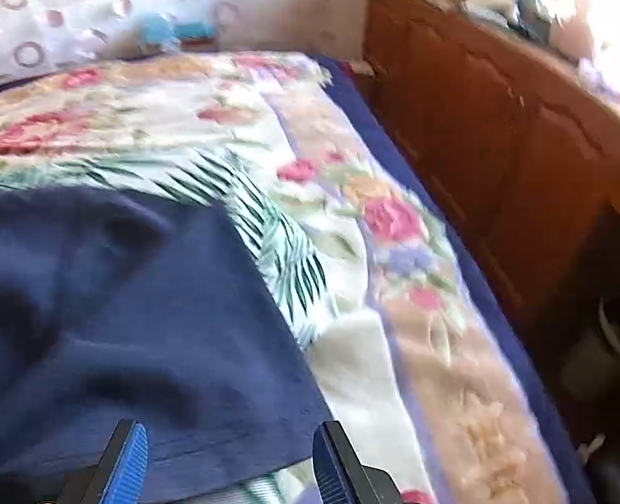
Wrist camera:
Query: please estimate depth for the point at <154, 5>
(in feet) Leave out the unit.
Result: 5
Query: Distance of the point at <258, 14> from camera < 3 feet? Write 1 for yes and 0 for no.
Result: 0
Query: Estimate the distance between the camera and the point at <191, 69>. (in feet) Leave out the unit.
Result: 3
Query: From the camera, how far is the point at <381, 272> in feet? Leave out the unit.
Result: 2
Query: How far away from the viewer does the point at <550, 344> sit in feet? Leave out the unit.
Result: 3
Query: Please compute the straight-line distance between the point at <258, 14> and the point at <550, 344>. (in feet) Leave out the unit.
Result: 5
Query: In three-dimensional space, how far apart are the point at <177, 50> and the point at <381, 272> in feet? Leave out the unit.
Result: 4
